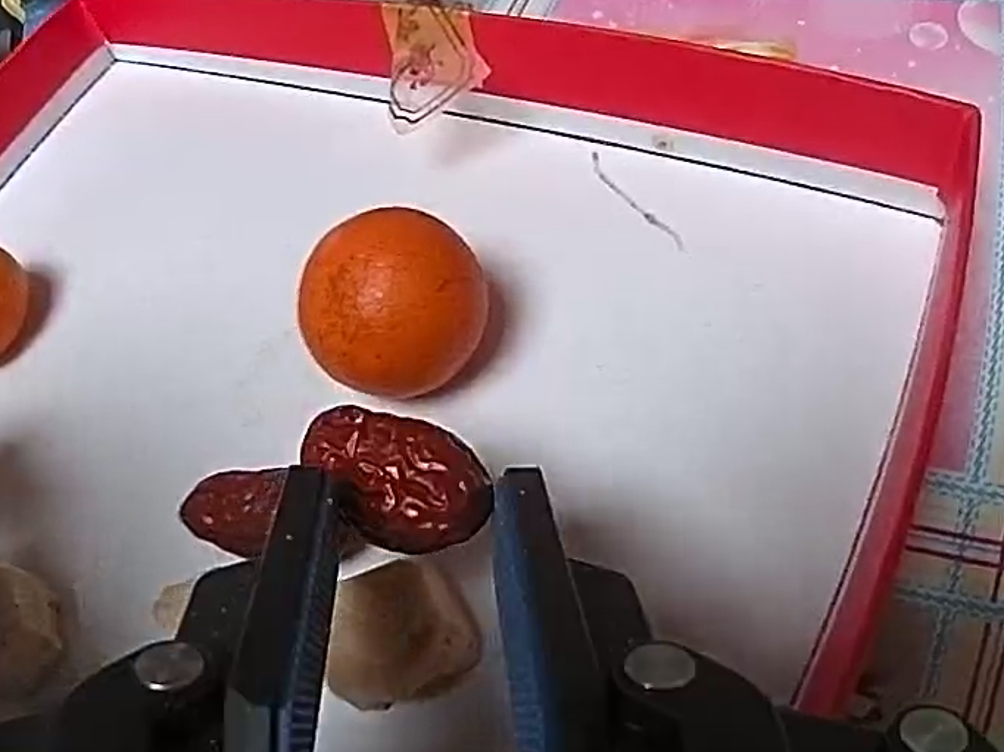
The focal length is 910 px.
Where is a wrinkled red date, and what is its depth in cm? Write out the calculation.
Position in the image: (411, 481)
Endpoints: (344, 406), (458, 542)
Size in pixels = √((458 − 344)² + (542 − 406)²) = 177 px
Actual size ≈ 2.6 cm
Depth = focal length × actual size / size in pixels = 910 × 2.6 / 177 = 13.4 cm
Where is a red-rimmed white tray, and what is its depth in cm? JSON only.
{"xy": [722, 249], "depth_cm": 16.8}
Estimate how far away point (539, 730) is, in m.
0.075
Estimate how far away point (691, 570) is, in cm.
13.1
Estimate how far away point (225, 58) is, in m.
0.254
